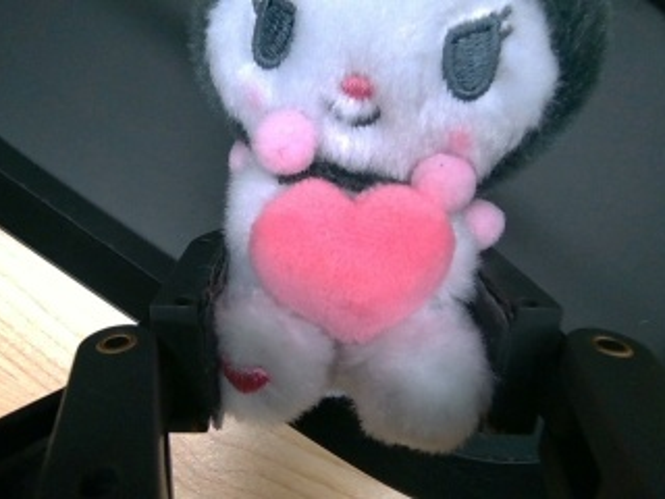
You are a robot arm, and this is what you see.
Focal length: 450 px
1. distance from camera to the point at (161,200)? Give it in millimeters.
128 mm, roughly.
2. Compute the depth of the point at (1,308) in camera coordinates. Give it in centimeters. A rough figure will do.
It's 13 cm away.
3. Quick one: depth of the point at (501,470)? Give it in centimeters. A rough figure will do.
That's 12 cm.
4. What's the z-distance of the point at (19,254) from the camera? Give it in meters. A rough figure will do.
Close to 0.13 m.
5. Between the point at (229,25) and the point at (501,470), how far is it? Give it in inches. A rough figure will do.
They're about 5 in apart.
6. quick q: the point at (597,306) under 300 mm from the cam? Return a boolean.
True
